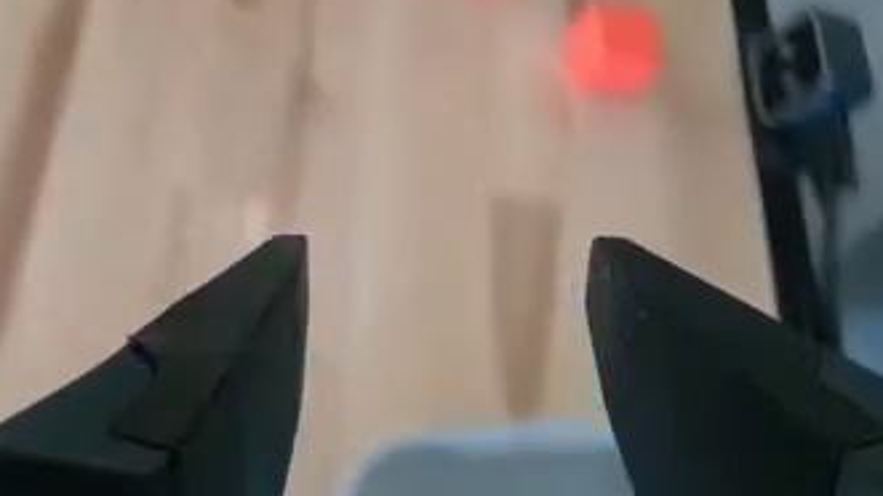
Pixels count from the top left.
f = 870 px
Scanning sideways across the image, starting from which edge, right or left, would the orange cube near (612, 33) turn up later?
A: left B: right
A
To centre the orange cube near (612, 33) in the frame, would a left or right pan of the camera help?
A: right B: left
A
